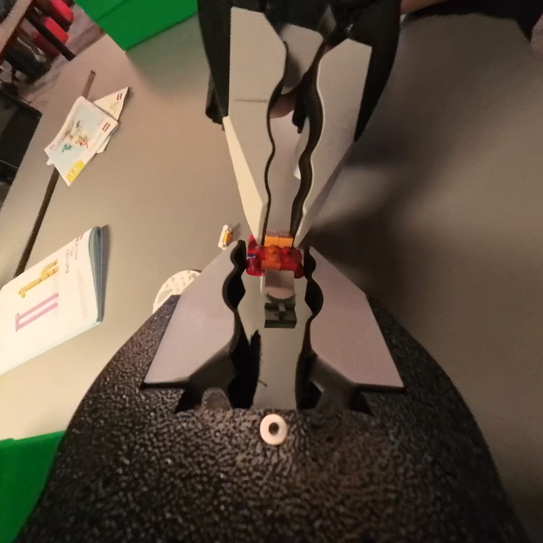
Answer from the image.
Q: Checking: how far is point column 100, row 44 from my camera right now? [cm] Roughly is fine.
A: It's about 52cm away.
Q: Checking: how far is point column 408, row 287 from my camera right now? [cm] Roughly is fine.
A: It's about 14cm away.
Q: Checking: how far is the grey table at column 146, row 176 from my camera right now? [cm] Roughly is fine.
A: It's about 29cm away.
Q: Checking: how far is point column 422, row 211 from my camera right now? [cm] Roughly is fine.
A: It's about 15cm away.
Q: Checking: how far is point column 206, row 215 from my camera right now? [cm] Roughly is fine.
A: It's about 23cm away.
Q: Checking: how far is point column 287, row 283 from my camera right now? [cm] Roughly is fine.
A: It's about 12cm away.
